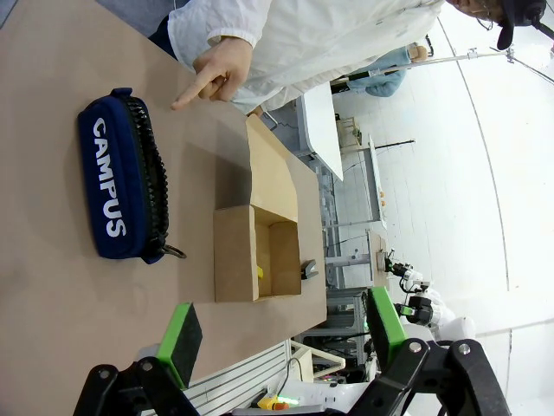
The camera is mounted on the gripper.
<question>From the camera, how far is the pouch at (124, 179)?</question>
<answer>Around 0.333 m.</answer>
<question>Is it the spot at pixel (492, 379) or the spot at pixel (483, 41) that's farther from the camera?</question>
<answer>The spot at pixel (483, 41).</answer>
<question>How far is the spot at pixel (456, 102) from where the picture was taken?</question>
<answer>Around 3.890 m.</answer>
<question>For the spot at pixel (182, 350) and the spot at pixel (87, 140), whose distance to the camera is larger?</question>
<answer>The spot at pixel (87, 140).</answer>
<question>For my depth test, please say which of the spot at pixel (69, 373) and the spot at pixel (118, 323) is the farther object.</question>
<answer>The spot at pixel (118, 323).</answer>
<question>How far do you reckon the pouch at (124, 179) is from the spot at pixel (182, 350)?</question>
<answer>Around 0.272 m.</answer>
